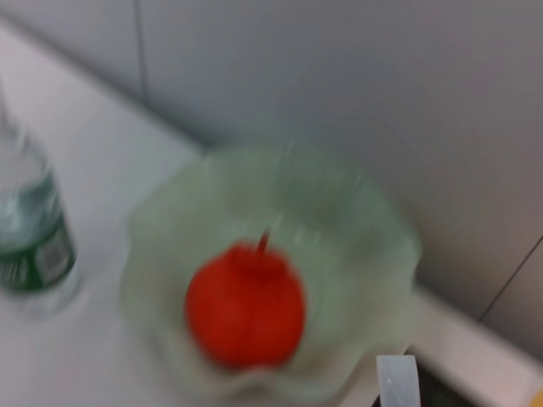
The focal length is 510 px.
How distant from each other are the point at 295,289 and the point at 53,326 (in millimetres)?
179

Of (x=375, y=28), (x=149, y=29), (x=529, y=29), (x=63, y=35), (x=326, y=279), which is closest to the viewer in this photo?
(x=529, y=29)

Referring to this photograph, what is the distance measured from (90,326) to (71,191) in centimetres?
13.5

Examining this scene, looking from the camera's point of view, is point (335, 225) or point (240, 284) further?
point (335, 225)

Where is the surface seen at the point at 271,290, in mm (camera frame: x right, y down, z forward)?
(-4, 57, 341)

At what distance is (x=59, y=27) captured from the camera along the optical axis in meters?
0.569

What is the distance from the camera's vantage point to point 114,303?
390 mm

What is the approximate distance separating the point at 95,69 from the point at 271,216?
288 mm

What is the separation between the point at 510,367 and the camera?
1.277 ft

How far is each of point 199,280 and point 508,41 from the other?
245 millimetres

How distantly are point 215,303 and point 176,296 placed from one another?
5.5cm

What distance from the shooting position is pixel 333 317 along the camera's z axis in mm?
395

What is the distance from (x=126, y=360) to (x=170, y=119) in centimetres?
28.2

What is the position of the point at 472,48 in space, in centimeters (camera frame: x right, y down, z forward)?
(12.2, -9.8, 32.5)

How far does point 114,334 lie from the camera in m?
0.375

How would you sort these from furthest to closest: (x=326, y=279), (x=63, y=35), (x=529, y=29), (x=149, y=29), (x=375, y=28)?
1. (x=63, y=35)
2. (x=149, y=29)
3. (x=326, y=279)
4. (x=375, y=28)
5. (x=529, y=29)

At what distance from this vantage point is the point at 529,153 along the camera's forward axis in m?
0.348

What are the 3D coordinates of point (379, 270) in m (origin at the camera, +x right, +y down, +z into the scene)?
(0.079, 0.050, 0.395)

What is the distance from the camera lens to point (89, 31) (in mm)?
543

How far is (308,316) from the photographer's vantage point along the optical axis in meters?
0.395

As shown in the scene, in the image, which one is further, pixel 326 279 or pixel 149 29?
pixel 149 29

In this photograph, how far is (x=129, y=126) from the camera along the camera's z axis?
1.685 feet

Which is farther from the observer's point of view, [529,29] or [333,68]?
[333,68]
